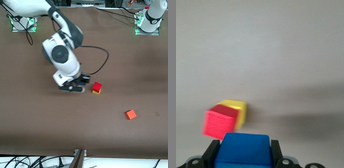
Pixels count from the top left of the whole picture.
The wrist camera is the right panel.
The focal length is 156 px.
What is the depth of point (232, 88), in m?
0.36
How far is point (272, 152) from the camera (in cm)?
13.1
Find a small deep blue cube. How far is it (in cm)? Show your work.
Position in the image: (242, 155)
Edges: (215, 160), (272, 160)
Size in pixels = 272 - 215 = 57 px
Actual size ≈ 4.6 cm
Distance = focal length · actual size / size in pixels = 156 · 4.6 / 57 = 12.6 cm
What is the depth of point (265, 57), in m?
0.34
